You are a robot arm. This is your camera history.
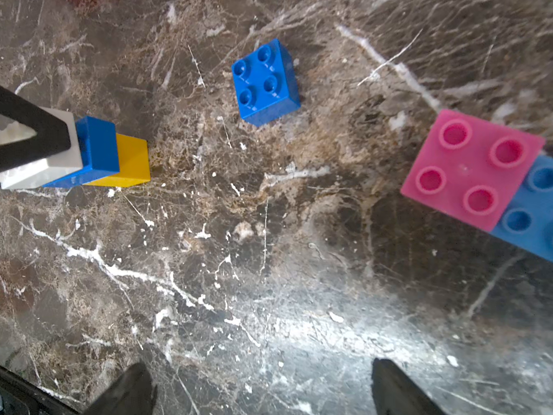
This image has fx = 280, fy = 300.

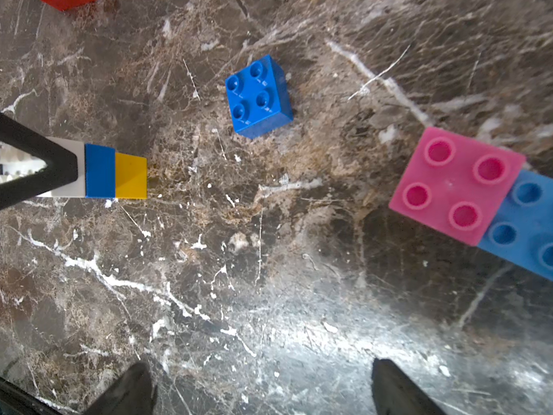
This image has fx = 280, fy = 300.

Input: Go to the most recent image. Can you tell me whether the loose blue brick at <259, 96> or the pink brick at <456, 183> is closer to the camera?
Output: pink brick
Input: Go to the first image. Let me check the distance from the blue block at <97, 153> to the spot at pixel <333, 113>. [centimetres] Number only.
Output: 14.6
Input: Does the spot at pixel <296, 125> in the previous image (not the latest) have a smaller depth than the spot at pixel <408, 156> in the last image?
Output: no
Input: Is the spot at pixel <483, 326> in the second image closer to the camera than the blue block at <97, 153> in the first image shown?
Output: yes
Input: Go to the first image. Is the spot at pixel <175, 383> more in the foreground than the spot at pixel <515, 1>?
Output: no
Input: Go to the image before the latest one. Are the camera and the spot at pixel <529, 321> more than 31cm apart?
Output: no
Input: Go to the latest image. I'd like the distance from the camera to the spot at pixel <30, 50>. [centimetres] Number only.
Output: 30.7
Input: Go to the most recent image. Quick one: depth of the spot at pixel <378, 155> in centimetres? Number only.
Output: 15.2
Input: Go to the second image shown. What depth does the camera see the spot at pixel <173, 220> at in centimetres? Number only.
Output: 21.5
